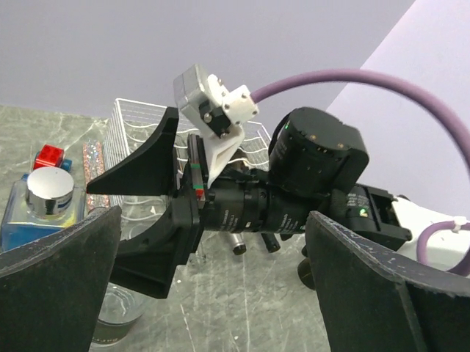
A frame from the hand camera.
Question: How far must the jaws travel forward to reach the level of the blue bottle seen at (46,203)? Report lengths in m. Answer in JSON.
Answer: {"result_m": 0.056}

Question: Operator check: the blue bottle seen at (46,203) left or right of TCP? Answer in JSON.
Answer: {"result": "left"}

